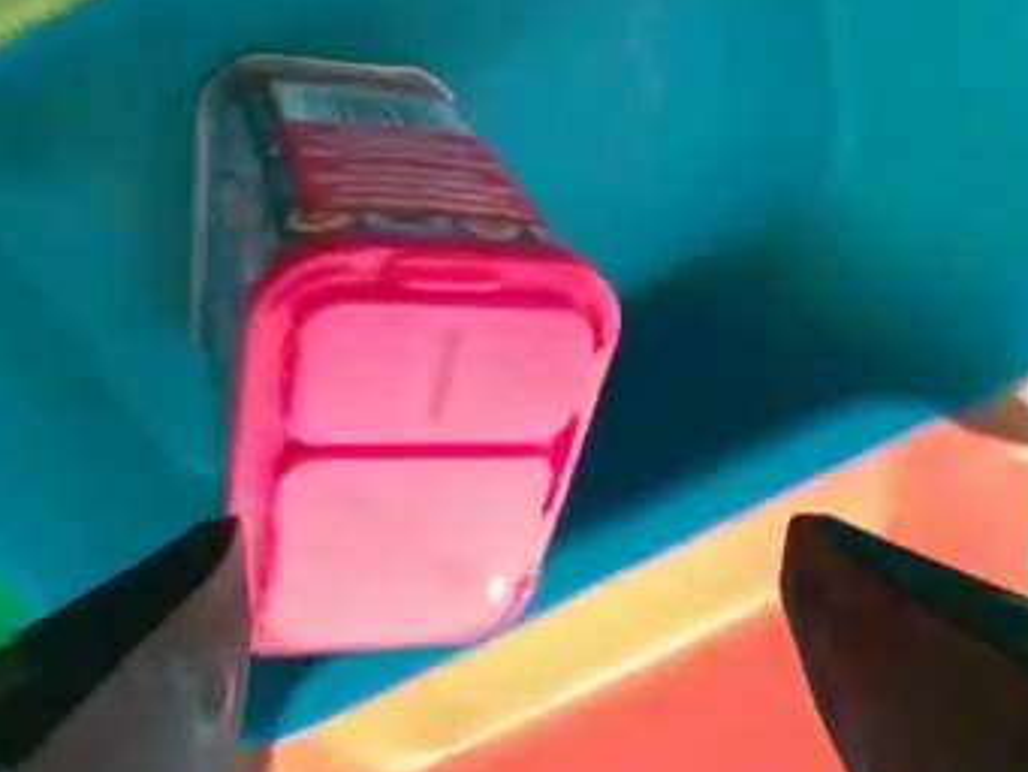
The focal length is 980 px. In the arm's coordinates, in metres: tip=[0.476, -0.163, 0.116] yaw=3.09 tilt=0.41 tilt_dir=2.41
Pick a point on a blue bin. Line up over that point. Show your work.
Blue bin: at (779, 46)
Spot straight below the gripper: (452, 417)
Error right in the picture ≈ 0.097 m
Error up in the picture ≈ 0.021 m
Picture right, in the arm's axes = (cos(yaw), sin(yaw)) = (cos(3.09), sin(3.09)) = (-0.999, 0.052)
Picture up, in the arm's axes = (-sin(yaw), cos(yaw)) = (-0.052, -0.999)
Move = error right × picture right + error up × picture up = 0.097 × (-0.999, 0.052) + 0.021 × (-0.052, -0.999) = (-0.098, -0.016) m
New position = tip + move = (0.476, -0.163) + (-0.098, -0.016) = (0.378, -0.179) m
Distance to move = √((-0.098)² + (-0.016)²) = 0.099 m
Lined up before moving (within 0.02 m)? 0.099 ≥ 0.02, so no
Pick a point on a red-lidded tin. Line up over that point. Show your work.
Red-lidded tin: at (405, 324)
Spot straight below the gripper: (452, 417)
Error right in the picture ≈ -0.007 m
Error up in the picture ≈ 0.015 m
Picture right, in the arm's axes = (cos(yaw), sin(yaw)) = (cos(3.09), sin(3.09)) = (-0.999, 0.052)
Picture up, in the arm's axes = (-sin(yaw), cos(yaw)) = (-0.052, -0.999)
Move = error right × picture right + error up × picture up = -0.007 × (-0.999, 0.052) + 0.015 × (-0.052, -0.999) = (0.006, -0.015) m
New position = tip + move = (0.476, -0.163) + (0.006, -0.015) = (0.482, -0.178) m
Distance to move = √(0.006² + (-0.015)²) = 0.016 m
Lined up before moving (within 0.02 m)? 0.016 < 0.02, so yes
